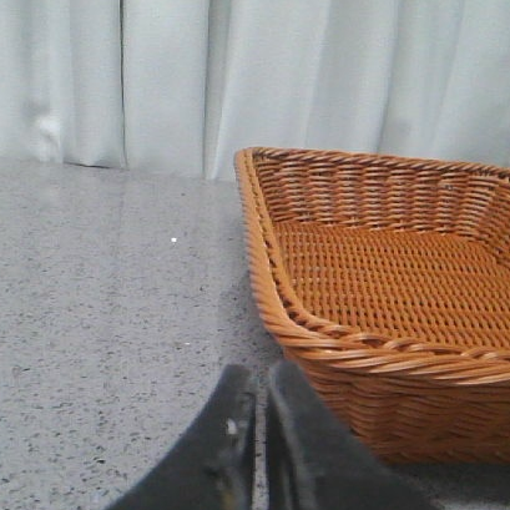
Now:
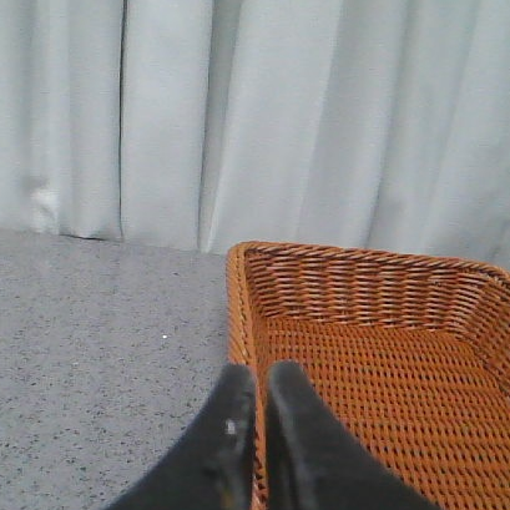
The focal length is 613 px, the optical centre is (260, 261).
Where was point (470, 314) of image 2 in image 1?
[481, 217]
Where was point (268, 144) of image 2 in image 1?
[272, 61]
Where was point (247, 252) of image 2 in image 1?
[255, 156]
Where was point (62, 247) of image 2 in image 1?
[67, 174]
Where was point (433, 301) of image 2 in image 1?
[443, 205]
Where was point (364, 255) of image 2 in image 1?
[373, 159]
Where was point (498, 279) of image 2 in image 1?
[509, 179]
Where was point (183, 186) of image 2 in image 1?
[187, 108]
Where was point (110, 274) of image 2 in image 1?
[116, 194]
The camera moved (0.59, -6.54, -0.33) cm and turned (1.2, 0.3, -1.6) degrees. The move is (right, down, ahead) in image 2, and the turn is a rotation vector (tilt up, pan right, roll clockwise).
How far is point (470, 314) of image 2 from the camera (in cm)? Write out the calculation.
Same point in image 1: (481, 217)
Lens distortion: small
With the camera's turn undone = (481, 217) rotated by (-1.2, -0.3, 1.6) degrees = (478, 236)
Parallax in y = 236 - 314 = -78 px
Pixels from centre = 236 - 261 = -25 px
Depth = (focal length * move down - pixels from centre * move ahead) / parallax = (613 * (-6.54) - (-25) * (-0.33)) / (-78) = (-4009.02 - 8.25) / (-78) = -4017.27 / (-78) = 51.5 cm
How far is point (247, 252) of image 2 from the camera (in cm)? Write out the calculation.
Same point in image 1: (255, 156)
Lens distortion: small
With the camera's turn undone = (255, 156) rotated by (-1.2, -0.3, 1.6) degrees = (255, 169)
Parallax in y = 169 - 252 = -83 px
Pixels from centre = 169 - 261 = -92 px
Depth = (focal length * move down - pixels from centre * move ahead) / parallax = (613 * (-6.54) - (-92) * (-0.33)) / (-83) = (-4009.02 - 30.36) / (-83) = -4039.38 / (-83) = 48.7 cm
